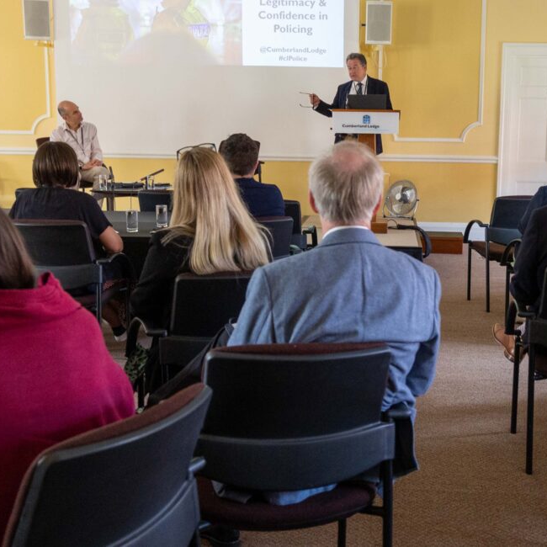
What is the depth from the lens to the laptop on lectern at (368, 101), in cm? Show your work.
Edge pixels: (347, 102), (389, 102)
Real size across the line of sight ≈ 35.6 cm
Apparent size = 389 - 347 = 42 px
Focal length ≈ 830 px
Distance from the camera = focal length * real size / apparent size = 830 * 35.6 / 42 = 703.5 cm
